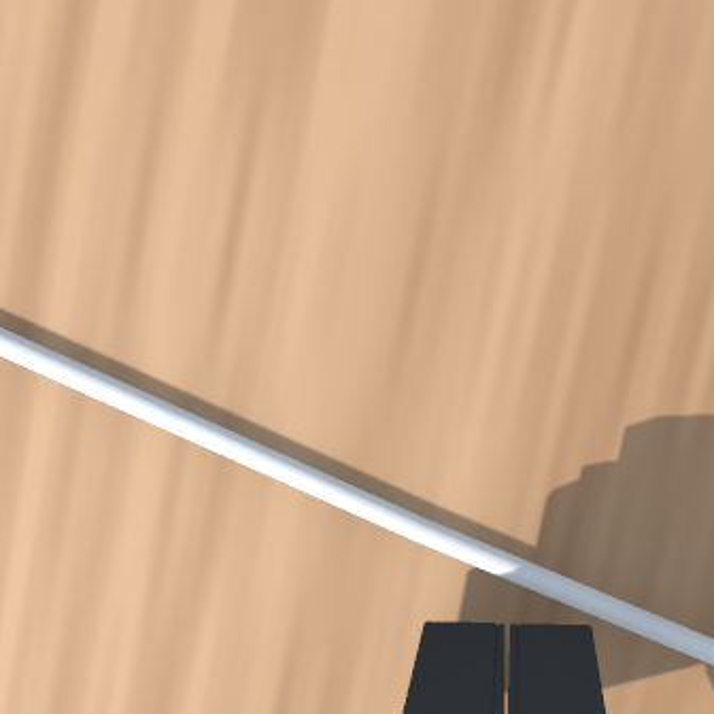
Question: The gripper tips — how far from point x=549, y=572, in meters? Answer in a sentence.
Answer: That's about 0.013 m.

Question: Point x=139, y=7 is the target. How far do I shift sideways and vertically to align, in meters? Answer in a sentence.
Answer: That's 0.042 m to the left and 0.072 m up.

Question: Still short of point x=139, y=7 after the jaws advance 0.01 m straight ahead?
Answer: Yes.

